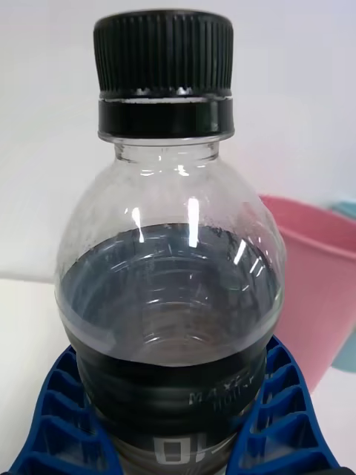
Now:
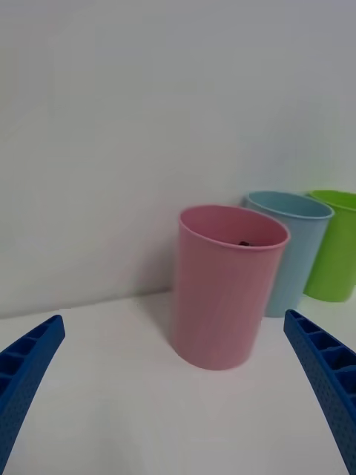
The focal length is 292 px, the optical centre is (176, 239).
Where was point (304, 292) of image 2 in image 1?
out of view
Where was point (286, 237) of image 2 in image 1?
out of view
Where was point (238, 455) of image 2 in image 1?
out of view
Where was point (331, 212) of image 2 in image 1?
out of view
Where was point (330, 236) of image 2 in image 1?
out of view
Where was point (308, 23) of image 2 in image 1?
out of view
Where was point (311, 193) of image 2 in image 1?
out of view
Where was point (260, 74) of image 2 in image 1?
out of view
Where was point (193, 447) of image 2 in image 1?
out of view
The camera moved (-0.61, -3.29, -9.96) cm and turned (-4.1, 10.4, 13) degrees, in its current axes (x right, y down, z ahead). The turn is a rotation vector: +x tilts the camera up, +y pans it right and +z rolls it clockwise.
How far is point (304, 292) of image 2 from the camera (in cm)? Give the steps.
Match in image 1: out of view, so can't triangulate
Depth ~ 68.2 cm
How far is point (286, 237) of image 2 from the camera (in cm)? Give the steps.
Match in image 1: out of view, so can't triangulate
Depth ~ 41.2 cm
